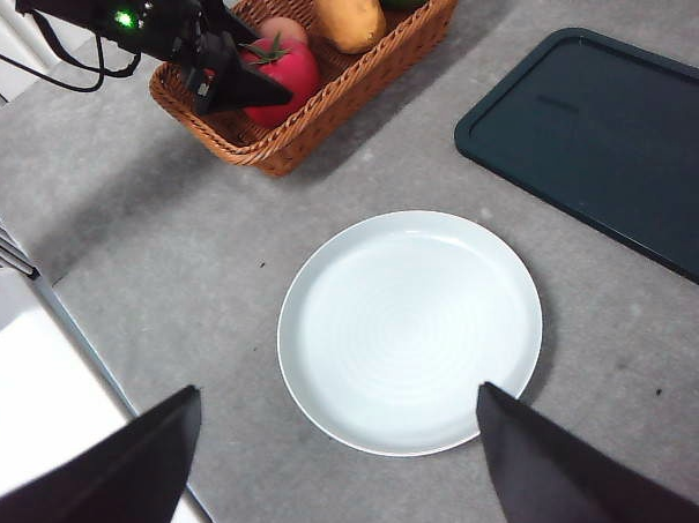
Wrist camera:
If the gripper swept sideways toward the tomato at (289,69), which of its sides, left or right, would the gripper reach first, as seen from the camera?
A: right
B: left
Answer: A
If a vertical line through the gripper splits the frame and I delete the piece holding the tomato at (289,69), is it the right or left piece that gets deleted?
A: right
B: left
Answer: B
